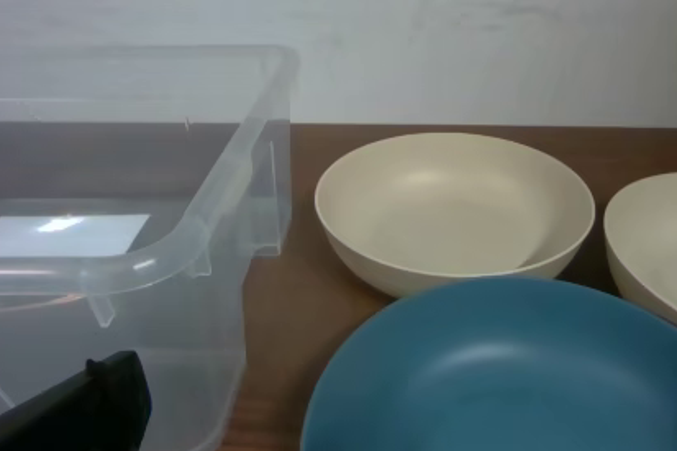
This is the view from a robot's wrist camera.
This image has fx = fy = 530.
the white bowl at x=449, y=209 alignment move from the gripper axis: right by 38 mm, down by 139 mm
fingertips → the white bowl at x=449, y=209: 367 mm
